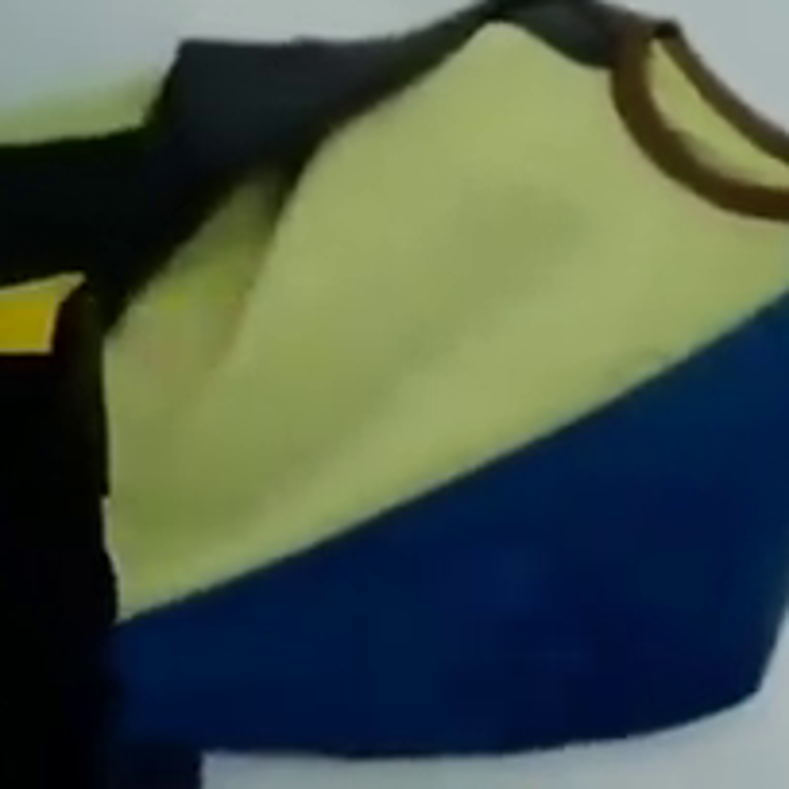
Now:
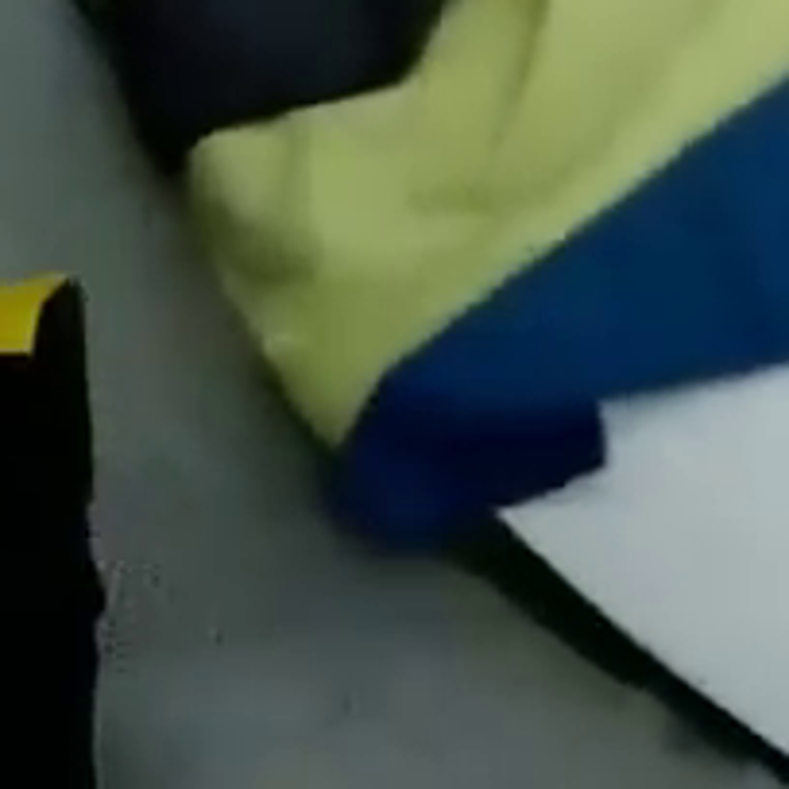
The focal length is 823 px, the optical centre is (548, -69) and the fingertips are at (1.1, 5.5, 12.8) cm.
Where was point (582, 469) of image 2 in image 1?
out of view
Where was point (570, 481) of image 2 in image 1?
out of view
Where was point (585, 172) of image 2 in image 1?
[275, 503]
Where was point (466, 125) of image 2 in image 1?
[140, 421]
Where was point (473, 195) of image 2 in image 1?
[131, 502]
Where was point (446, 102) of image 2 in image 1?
[127, 390]
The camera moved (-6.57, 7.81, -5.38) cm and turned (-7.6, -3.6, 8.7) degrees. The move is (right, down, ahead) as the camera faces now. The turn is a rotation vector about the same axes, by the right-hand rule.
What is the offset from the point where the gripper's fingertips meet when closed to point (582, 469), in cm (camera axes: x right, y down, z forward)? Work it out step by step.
In image 1: out of view, so can't triangulate
Depth: about 19.6 cm
Right of the camera: about 0.9 cm
Down from the camera: about 15.2 cm
Offset = (right, down, depth) - fingertips = (0.9, 15.2, 19.6) - (1.1, 5.5, 12.8) = (-0.2, 9.7, 6.8) cm
Between the fingers? no
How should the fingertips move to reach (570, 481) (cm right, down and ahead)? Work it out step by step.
In image 1: out of view, so can't triangulate
Depth: about 19.6 cm
Right of the camera: about 0.6 cm
Down from the camera: about 15.7 cm
Offset = (right, down, depth) - fingertips = (0.6, 15.7, 19.6) - (1.1, 5.5, 12.8) = (-0.5, 10.2, 6.8) cm
Between the fingers? no
